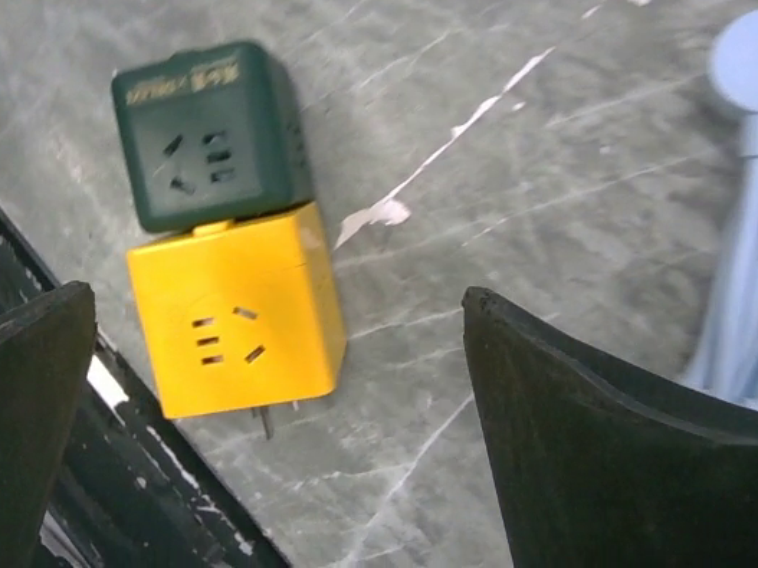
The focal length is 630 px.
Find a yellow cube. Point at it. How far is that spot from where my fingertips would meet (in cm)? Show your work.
Where the fingertips would meet: pixel (276, 298), depth ≈ 14.9 cm
Yellow cube: pixel (232, 281), depth ≈ 19.9 cm
Forward = object depth − fingertip depth = 19.9 − 14.9 = 5.0 cm
Right of the fingertips ≈ -1.6 cm
Down from the fingertips ≈ 0.1 cm
Total distance = √(forward² + right² + down²) = √(5.0² + (-1.6)² + 0.1²) = 5.3 cm
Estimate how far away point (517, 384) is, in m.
0.110
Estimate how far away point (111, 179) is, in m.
0.278
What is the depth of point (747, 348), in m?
0.202
